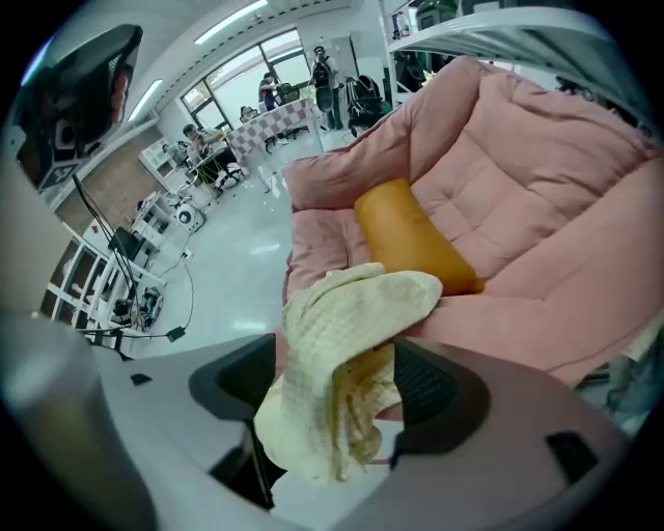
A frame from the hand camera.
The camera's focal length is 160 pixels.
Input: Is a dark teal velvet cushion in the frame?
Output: No
Input: Which object, the spot at pixel (x=221, y=317) or the cushion at (x=410, y=240), has more distance to the camera?
Output: spot at pixel (x=221, y=317)
